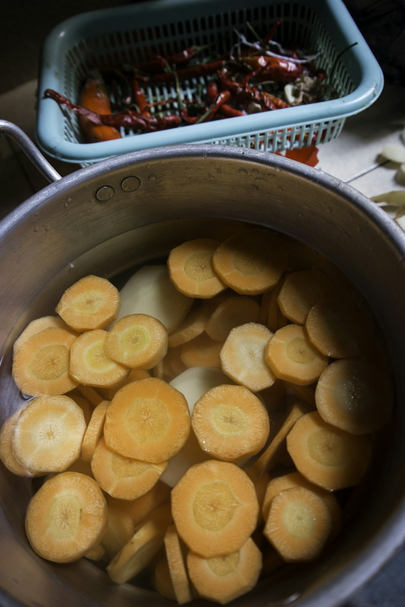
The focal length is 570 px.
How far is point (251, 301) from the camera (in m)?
0.30
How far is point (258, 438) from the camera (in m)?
0.26
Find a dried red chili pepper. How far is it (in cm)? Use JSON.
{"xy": [119, 116], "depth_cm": 41.2}
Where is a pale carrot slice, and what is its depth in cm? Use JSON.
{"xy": [215, 508], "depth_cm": 24.2}
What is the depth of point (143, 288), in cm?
31.2
